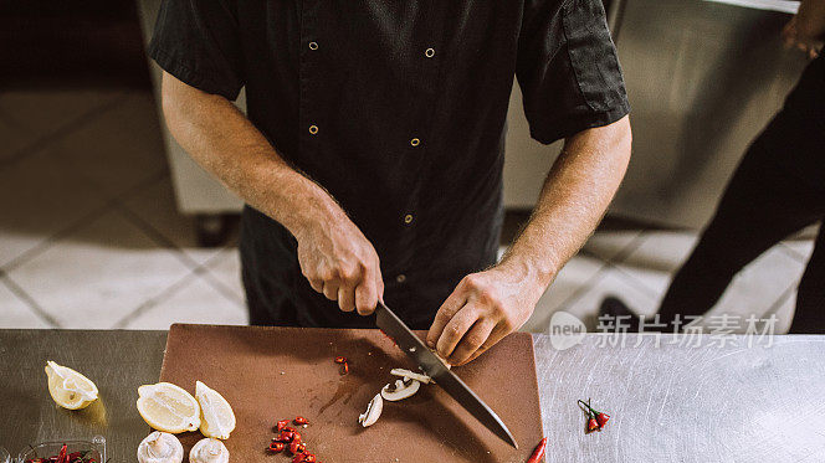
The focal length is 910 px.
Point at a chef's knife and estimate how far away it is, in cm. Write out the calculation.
Position in the image: (440, 371)
Endpoints: (377, 310), (517, 446)
Span in pixels = sqrt((517 - 377)^2 + (446 - 310)^2) = 195 px
Physical span ≈ 22.5 cm
Distance from the camera = focal length * physical span / span in pixels = 910 * 22.5 / 195 = 105.0 cm
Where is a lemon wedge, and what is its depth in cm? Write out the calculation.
Position in the image: (168, 407)
Endpoints: (138, 394), (199, 422)
Span in pixels = sqrt((199 - 138)^2 + (422 - 394)^2) = 67 px
Physical span ≈ 7.6 cm
Distance from the camera = focal length * physical span / span in pixels = 910 * 7.6 / 67 = 103.2 cm
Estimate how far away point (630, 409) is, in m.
1.08
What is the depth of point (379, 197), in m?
1.13
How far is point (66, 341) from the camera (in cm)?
113.0
